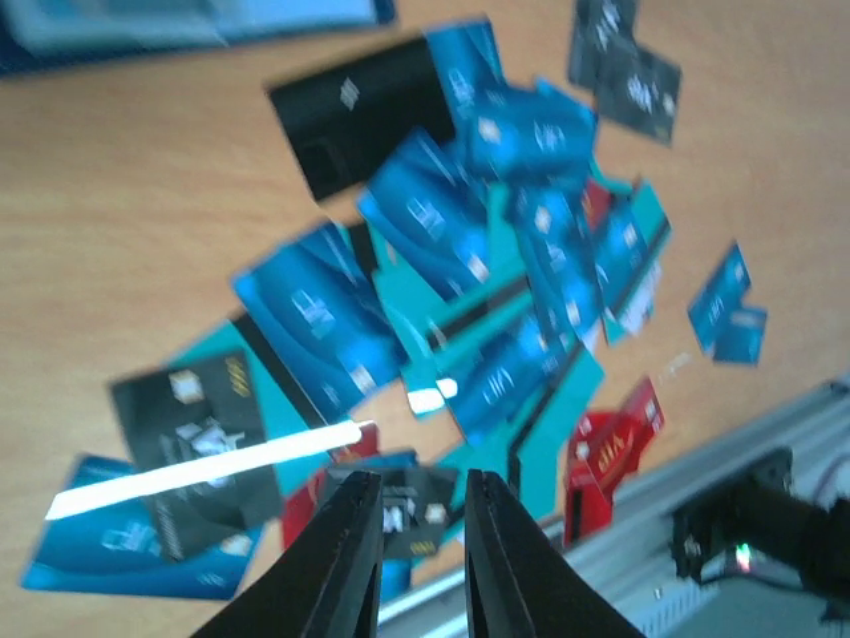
pointing at the red card at pixel (x=299, y=508): required horizontal and vertical move
Roughly is fine.

Jog 6 cm to the left and 12 cm down.

20 cm forward along the gripper axis — would that still leave it short of the red card at pixel (x=299, y=508)?

No.

